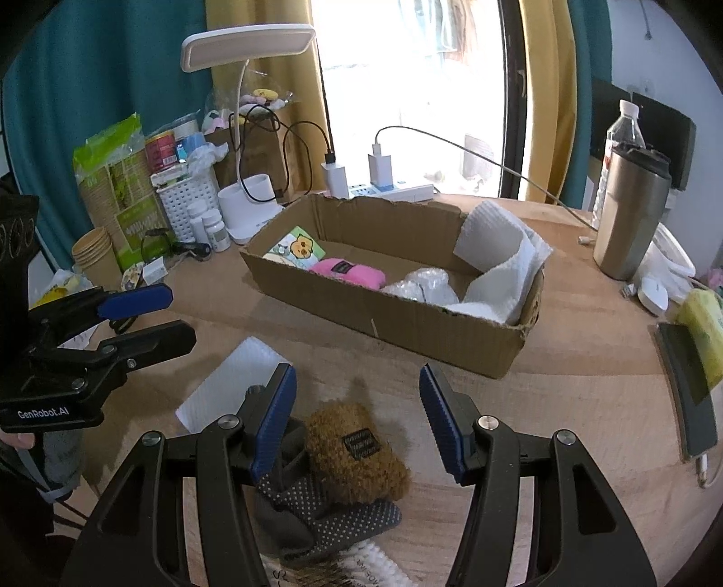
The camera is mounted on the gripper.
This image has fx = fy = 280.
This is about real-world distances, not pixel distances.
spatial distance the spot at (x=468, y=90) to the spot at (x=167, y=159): 1.554 meters
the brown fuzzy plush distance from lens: 0.126 meters
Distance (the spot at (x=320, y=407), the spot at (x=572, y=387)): 0.205 meters
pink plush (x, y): (x=350, y=271)
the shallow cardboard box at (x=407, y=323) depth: 0.192 meters
